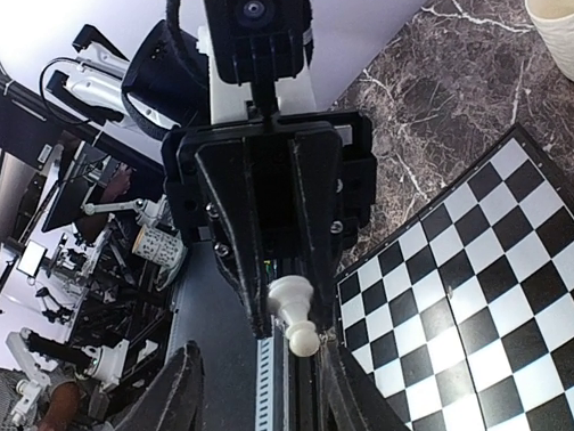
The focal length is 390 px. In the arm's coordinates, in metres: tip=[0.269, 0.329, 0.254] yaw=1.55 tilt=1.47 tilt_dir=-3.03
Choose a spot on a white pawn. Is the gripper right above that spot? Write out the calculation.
White pawn: pixel (289, 293)
Going straight down, the gripper lands at: (542, 416)
Gap right in the picture ≈ 0.007 m (as if seen from straight overhead; perspective puts the point's pixel left of the landing spot)
Gap up in the picture ≈ 0.022 m
Picture right, in the arm's axes = (cos(yaw), sin(yaw)) = (cos(1.55), sin(1.55)) = (0.021, 1.000)
Picture up, in the arm's axes = (-sin(yaw), cos(yaw)) = (-1.000, 0.021)
Move = gap right · picture right + gap up · picture up = 0.007 · (0.021, 1.000) + 0.022 · (-1.000, 0.021) = (-0.022, 0.007) m
Goal = tip + move = (0.269, 0.329) + (-0.022, 0.007) = (0.247, 0.336) m
Distance to move = √((-0.022)² + 0.007²) = 0.023 m
Lined up (within 0.02 m)? 0.023 ≥ 0.02, so no
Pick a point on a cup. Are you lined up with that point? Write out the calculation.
Cup: pixel (565, 19)
Going straight down, the gripper lands at: (542, 416)
Gap right in the picture ≈ 0.191 m
Gap up in the picture ≈ 0.209 m
Picture right, in the arm's axes = (cos(yaw), sin(yaw)) = (cos(1.55), sin(1.55)) = (0.021, 1.000)
Picture up, in the arm's axes = (-sin(yaw), cos(yaw)) = (-1.000, 0.021)
Move = gap right · picture right + gap up · picture up = 0.191 · (0.021, 1.000) + 0.209 · (-1.000, 0.021) = (-0.205, 0.195) m
Goal = tip + move = (0.269, 0.329) + (-0.205, 0.195) = (0.064, 0.524) m
Distance to move = √((-0.205)² + 0.195²) = 0.283 m
Lined up (within 0.02 m)? 0.283 ≥ 0.02, so no
